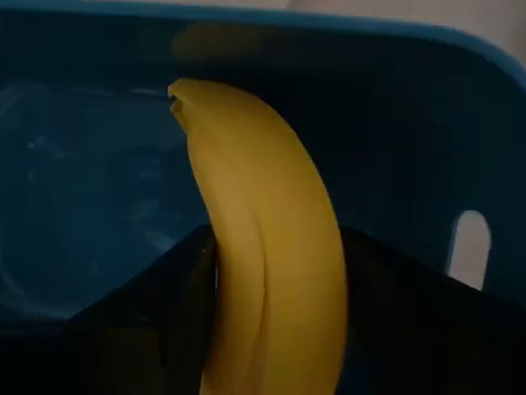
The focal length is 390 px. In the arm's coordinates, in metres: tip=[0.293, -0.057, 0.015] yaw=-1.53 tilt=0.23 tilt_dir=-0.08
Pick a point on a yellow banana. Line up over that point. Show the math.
Yellow banana: at (263, 237)
Where the gripper would land: (277, 248)
Gap right in the picture ≈ -0.006 m
Gap up in the picture ≈ 0.009 m
Picture right, in the arm's axes = (cos(yaw), sin(yaw)) = (cos(-1.53), sin(-1.53)) = (0.041, -0.999)
Picture up, in the arm's axes = (-sin(yaw), cos(yaw)) = (0.999, 0.041)
Move = gap right × picture right + gap up × picture up = -0.006 × (0.041, -0.999) + 0.009 × (0.999, 0.041) = (0.009, 0.006) m
New position = tip + move = (0.293, -0.057) + (0.009, 0.006) = (0.302, -0.051) m
Distance to move = √(0.009² + 0.006²) = 0.011 m
Lined up to begin with (within 0.02 m)? 0.011 < 0.02, so yes
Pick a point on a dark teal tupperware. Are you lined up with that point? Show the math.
Dark teal tupperware: at (505, 140)
Where the gripper would land: (277, 248)
Gap right in the picture ≈ 0.041 m
Gap up in the picture ≈ 0.030 m
Picture right, in the arm's axes = (cos(yaw), sin(yaw)) = (cos(-1.53), sin(-1.53)) = (0.041, -0.999)
Picture up, in the arm's axes = (-sin(yaw), cos(yaw)) = (0.999, 0.041)
Move = gap right × picture right + gap up × picture up = 0.041 × (0.041, -0.999) + 0.030 × (0.999, 0.041) = (0.032, -0.040) m
New position = tip + move = (0.293, -0.057) + (0.032, -0.040) = (0.325, -0.097) m
Distance to move = √(0.032² + (-0.040)²) = 0.051 m
Lined up (within 0.02 m)? 0.051 ≥ 0.02, so no
